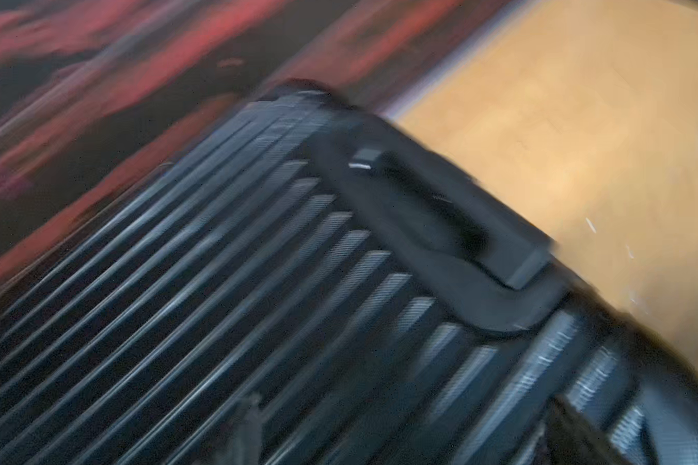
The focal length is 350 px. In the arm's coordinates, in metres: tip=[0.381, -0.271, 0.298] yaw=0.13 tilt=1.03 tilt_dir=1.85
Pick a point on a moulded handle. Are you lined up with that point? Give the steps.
Moulded handle: at (438, 219)
Where the gripper would land if lowered vertically: (426, 419)
Gap right in the picture ≈ 0.014 m
Gap up in the picture ≈ 0.097 m
Picture right, in the arm's axes = (cos(yaw), sin(yaw)) = (cos(0.13), sin(0.13)) = (0.992, 0.130)
Picture up, in the arm's axes = (-sin(yaw), cos(yaw)) = (-0.130, 0.992)
Move = gap right × picture right + gap up × picture up = 0.014 × (0.992, 0.130) + 0.097 × (-0.130, 0.992) = (0.001, 0.098) m
New position = tip + move = (0.381, -0.271) + (0.001, 0.098) = (0.382, -0.173) m
Length of the move = √(0.001² + 0.098²) = 0.098 m
Lined up (within 0.02 m)? 0.098 ≥ 0.02, so no
